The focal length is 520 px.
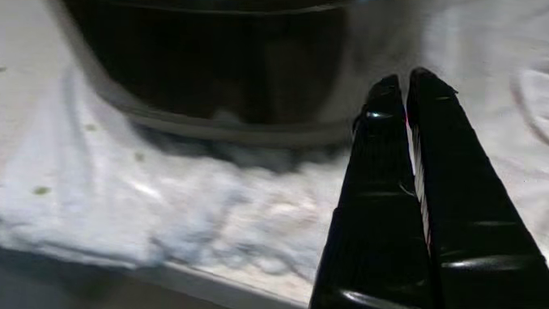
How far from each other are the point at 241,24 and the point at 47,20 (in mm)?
366

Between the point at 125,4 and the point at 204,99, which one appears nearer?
the point at 125,4

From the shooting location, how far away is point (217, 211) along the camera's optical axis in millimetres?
360

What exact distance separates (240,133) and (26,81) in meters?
0.256

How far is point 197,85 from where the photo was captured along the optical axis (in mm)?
325

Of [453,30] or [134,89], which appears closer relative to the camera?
[134,89]

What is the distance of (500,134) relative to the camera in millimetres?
369

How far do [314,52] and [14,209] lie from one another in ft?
0.845

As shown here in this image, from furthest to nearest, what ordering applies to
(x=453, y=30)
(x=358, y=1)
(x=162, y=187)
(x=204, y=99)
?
(x=453, y=30) > (x=162, y=187) > (x=204, y=99) > (x=358, y=1)

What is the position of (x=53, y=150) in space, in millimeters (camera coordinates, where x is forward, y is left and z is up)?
(446, 168, 4)

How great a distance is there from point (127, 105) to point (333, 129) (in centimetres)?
14.0

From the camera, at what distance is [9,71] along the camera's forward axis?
0.522m

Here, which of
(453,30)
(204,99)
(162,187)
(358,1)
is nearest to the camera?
(358,1)

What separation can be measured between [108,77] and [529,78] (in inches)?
12.29

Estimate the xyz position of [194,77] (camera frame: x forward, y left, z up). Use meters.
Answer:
(0.320, 0.045, 0.046)

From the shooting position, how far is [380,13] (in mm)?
279

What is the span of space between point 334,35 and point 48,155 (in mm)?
267

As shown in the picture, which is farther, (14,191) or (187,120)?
(14,191)

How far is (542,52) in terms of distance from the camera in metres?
0.420

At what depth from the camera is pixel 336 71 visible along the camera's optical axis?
303 mm

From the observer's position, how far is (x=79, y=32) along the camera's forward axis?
0.331 m

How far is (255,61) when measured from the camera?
11.67 inches

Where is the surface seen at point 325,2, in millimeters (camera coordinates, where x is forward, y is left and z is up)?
(264, -27, 78)
